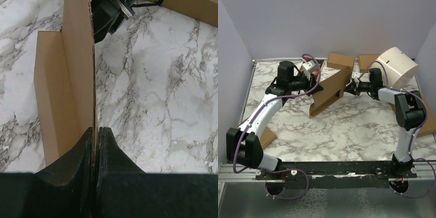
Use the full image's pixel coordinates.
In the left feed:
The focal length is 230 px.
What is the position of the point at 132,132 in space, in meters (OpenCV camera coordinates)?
(0.042, 0.042, 0.413)

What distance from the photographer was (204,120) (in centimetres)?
45.5

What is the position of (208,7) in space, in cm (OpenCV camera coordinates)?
(22.3, -22.6, 50.7)

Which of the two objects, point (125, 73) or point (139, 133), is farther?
point (125, 73)

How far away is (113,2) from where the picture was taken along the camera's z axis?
0.870ft

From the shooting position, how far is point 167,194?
32 millimetres

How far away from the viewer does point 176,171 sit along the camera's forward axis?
1.331 feet

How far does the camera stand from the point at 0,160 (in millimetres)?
350

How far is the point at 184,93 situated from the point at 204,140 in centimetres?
10.1

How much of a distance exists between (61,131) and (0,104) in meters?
0.194

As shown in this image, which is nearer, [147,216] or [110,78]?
[147,216]

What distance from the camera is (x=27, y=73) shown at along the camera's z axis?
1.333 feet

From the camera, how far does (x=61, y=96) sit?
0.786 ft

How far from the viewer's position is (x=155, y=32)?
1.657 ft

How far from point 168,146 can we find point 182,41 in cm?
24.8

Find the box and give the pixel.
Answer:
[78, 48]

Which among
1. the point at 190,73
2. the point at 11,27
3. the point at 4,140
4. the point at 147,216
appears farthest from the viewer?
the point at 190,73

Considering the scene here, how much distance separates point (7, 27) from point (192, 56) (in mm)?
386
